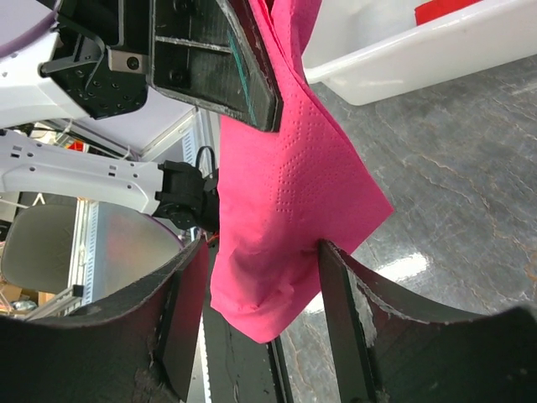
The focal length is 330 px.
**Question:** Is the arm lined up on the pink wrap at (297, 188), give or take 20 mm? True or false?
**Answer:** false

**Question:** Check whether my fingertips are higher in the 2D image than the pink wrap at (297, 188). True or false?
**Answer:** false

